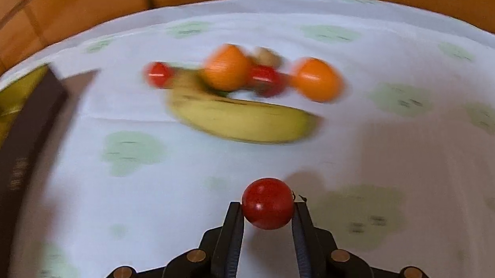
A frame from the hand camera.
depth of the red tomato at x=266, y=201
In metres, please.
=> 0.110
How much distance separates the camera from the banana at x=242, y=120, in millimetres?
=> 155
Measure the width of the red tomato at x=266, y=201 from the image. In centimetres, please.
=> 2.5
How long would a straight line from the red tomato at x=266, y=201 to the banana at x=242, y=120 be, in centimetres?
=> 6.3
